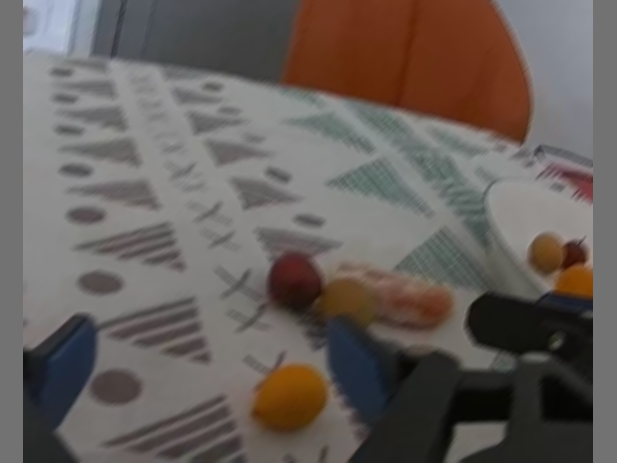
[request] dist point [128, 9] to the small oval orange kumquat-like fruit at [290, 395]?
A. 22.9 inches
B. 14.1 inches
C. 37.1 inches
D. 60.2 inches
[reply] D. 60.2 inches
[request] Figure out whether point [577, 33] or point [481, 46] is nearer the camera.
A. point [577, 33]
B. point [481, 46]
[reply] B. point [481, 46]
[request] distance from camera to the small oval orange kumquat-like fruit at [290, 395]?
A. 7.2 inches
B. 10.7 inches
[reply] A. 7.2 inches
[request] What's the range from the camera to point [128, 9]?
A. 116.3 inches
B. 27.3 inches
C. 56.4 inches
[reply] C. 56.4 inches
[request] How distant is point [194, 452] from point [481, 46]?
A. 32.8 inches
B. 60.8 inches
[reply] A. 32.8 inches
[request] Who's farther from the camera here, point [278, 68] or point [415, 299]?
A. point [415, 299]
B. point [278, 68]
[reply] B. point [278, 68]
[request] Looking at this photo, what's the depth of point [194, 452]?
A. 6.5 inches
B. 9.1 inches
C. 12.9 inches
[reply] A. 6.5 inches
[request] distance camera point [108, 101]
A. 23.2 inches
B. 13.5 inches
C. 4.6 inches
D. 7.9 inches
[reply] B. 13.5 inches
